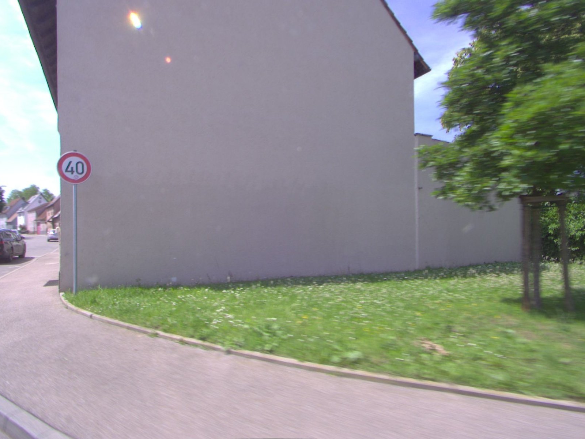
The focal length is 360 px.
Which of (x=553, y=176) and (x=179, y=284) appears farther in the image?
(x=179, y=284)

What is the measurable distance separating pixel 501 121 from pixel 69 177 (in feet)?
23.8

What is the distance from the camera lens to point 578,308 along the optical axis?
5663 millimetres

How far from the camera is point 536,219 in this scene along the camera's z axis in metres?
5.52

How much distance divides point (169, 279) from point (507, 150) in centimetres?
691

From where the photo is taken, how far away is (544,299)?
5.75 meters

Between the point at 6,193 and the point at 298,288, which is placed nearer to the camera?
the point at 298,288

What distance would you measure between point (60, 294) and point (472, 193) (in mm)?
7511

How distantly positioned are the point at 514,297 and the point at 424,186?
6035 millimetres

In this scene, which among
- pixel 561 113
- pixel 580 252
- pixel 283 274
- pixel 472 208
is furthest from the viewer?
pixel 580 252

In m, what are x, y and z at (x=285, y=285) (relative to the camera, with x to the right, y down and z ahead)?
(-0.17, 1.40, 7.88)

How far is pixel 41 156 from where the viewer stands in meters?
6.43

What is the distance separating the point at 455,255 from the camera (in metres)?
12.9

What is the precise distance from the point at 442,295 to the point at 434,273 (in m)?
4.30

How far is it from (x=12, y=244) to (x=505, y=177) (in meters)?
18.5

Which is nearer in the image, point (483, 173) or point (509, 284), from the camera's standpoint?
point (483, 173)

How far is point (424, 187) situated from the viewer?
480 inches

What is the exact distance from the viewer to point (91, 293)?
6.27 meters

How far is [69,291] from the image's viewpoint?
7.04 m

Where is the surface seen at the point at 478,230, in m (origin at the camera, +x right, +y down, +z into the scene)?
(6.99, 0.42, 13.96)

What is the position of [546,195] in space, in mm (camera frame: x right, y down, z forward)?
(3455, -304, 5113)

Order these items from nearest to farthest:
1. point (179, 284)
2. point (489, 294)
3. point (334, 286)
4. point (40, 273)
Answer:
1. point (489, 294)
2. point (334, 286)
3. point (179, 284)
4. point (40, 273)

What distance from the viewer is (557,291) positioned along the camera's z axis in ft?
22.5
